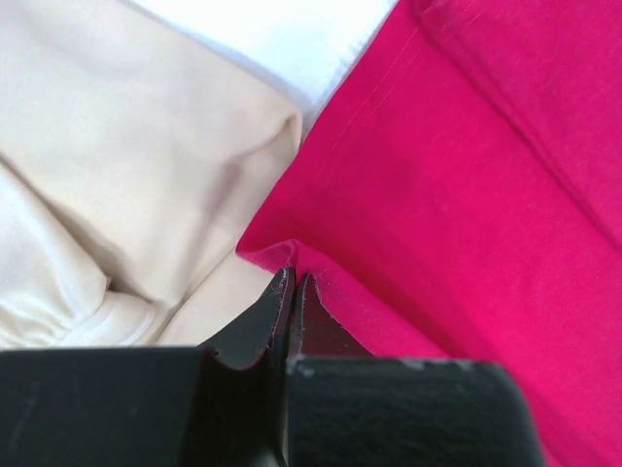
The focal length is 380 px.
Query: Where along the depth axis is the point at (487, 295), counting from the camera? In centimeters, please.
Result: 22.2 cm
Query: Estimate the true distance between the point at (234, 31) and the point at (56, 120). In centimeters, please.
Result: 9.2 cm
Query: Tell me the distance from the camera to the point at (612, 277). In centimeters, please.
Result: 22.2 cm
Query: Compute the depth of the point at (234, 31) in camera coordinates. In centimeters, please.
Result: 16.8 cm
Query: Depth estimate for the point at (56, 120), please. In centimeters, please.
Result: 17.5 cm
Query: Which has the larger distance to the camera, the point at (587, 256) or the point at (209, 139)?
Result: the point at (587, 256)
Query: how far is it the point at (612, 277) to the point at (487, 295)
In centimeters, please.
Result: 7.5 cm
